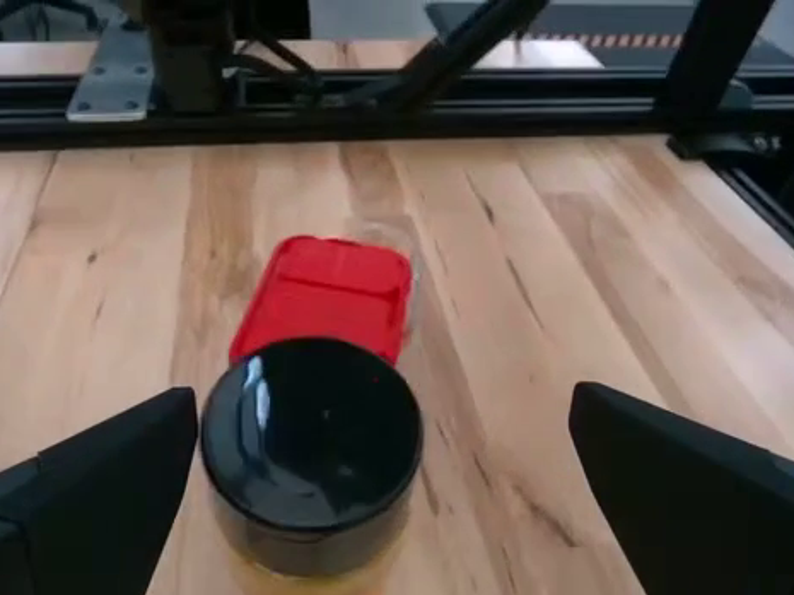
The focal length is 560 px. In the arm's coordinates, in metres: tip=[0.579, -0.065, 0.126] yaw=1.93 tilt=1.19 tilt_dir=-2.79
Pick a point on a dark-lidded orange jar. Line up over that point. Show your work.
Dark-lidded orange jar: pixel (309, 460)
Spot straight below the gripper: (393, 410)
Gap right in the image ~ -0.017 m
Gap up in the image ~ -0.011 m
Image right, in the arm's axes = (cos(yaw), sin(yaw)) = (cos(1.93), sin(1.93)) = (-0.352, 0.936)
Image up, in the arm's axes = (-sin(yaw), cos(yaw)) = (-0.936, -0.352)
Move = gap right * image right + gap up * image up = -0.017 * (-0.352, 0.936) + (-0.011) * (-0.936, -0.352) = (0.016, -0.012) m
New position = tip + move = (0.579, -0.065) + (0.016, -0.012) = (0.595, -0.077) m
Length of the move = sqrt(0.016**2 + (-0.012)**2) = 0.02000 m
Lined up before the move (within 0.02 m)? 0.02000 >= 0.02, so no
